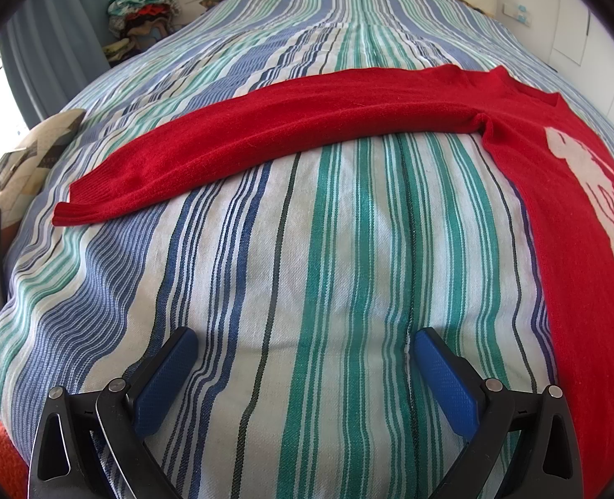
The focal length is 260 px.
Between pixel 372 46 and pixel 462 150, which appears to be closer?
pixel 462 150

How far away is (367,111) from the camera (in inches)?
5.24

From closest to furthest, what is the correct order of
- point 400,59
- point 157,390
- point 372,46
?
1. point 157,390
2. point 400,59
3. point 372,46

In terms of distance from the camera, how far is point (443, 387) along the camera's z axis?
0.066 meters

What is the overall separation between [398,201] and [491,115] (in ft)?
0.440

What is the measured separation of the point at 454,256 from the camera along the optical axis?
0.311 ft

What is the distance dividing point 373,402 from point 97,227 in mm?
177

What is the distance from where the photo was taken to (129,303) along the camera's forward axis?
0.093 m

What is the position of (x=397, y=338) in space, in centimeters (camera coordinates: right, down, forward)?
(3.3, 3.2, 8.5)

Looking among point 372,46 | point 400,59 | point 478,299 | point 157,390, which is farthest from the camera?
point 372,46

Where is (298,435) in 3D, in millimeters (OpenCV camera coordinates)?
(-3, 58, 65)

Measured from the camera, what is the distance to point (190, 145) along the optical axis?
0.143 meters

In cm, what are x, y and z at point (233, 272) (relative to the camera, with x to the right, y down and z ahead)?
(-2.9, 0.9, 9.9)

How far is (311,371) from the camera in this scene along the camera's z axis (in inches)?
3.10

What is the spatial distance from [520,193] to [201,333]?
7.08 inches

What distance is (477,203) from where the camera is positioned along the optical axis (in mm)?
108

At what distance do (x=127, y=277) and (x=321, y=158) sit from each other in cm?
11.6

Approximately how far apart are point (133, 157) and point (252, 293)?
151mm

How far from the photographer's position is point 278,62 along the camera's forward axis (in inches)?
9.43

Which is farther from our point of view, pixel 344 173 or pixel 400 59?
pixel 400 59

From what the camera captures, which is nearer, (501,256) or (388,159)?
(501,256)

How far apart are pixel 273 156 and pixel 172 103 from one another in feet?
0.583

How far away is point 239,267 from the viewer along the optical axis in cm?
10.0
